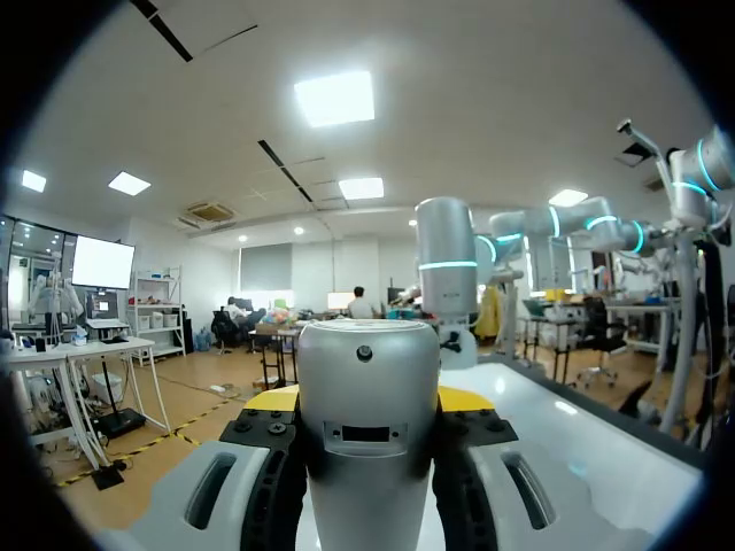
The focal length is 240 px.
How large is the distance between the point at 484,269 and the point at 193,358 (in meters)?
4.638

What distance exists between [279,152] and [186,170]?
1247mm

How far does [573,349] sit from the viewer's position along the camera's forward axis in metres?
2.956

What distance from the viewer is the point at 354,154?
2.503 m

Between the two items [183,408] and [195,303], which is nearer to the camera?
[183,408]

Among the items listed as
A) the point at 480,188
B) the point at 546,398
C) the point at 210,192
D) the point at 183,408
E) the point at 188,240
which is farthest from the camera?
the point at 188,240

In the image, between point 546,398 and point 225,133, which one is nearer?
point 546,398

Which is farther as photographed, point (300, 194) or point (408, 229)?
point (408, 229)

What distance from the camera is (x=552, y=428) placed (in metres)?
0.282

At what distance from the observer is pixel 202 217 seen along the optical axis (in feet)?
11.416

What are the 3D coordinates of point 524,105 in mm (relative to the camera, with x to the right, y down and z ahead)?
(1372, -1633, 1431)

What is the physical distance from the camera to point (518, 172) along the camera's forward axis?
271.2 cm

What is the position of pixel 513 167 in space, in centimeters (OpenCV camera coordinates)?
(188.0, -157.1, 258.8)

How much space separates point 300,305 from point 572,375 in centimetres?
494.2

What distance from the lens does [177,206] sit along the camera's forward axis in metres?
2.834

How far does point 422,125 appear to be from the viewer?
78.31 inches

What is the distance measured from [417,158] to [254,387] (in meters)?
3.315

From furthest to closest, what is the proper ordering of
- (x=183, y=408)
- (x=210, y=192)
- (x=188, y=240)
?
(x=188, y=240), (x=210, y=192), (x=183, y=408)

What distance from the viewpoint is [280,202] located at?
3.618 meters

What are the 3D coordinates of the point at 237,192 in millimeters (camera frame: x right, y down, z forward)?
(-1974, -1333, 2946)

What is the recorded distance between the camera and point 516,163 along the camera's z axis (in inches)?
98.20

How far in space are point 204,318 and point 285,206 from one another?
312.8 centimetres

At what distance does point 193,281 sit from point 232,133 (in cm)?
377.3
